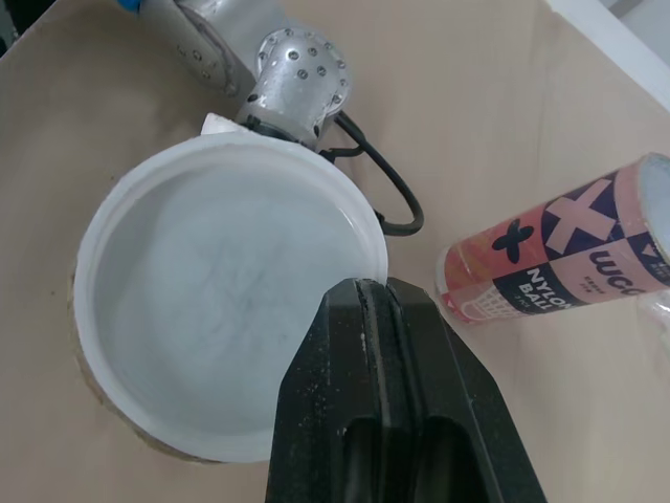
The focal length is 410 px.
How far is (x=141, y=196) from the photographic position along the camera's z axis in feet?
0.303

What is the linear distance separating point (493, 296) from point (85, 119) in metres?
0.261

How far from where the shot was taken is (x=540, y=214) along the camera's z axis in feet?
0.763

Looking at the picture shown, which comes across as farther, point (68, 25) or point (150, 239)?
point (68, 25)

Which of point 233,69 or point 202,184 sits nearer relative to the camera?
point 202,184

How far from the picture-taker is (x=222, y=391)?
0.323 feet

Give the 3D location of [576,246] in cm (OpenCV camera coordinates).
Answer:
(12.2, -0.3, 20.8)

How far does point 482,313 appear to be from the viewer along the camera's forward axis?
0.285 m

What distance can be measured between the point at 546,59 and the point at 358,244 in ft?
1.589

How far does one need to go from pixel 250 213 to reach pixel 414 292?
50mm

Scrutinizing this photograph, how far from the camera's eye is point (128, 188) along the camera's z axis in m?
0.089

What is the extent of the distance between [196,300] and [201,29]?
0.544 ft

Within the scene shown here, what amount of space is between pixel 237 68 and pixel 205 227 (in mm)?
147

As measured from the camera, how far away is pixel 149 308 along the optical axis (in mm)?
98

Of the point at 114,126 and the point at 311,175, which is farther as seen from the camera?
the point at 114,126

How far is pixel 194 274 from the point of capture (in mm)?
104

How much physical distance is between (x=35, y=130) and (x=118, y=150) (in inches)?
1.55

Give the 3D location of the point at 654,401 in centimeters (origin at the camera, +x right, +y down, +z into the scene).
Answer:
(29.5, 13.9, 37.9)

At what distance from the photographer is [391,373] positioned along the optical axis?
0.062 meters

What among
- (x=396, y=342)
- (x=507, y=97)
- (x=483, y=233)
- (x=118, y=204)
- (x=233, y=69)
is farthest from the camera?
(x=507, y=97)

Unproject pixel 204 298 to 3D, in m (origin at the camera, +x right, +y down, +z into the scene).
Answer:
(-0.033, 0.012, 0.105)

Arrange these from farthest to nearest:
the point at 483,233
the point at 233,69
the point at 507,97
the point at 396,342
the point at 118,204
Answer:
1. the point at 507,97
2. the point at 483,233
3. the point at 233,69
4. the point at 118,204
5. the point at 396,342

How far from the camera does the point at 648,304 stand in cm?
40.3
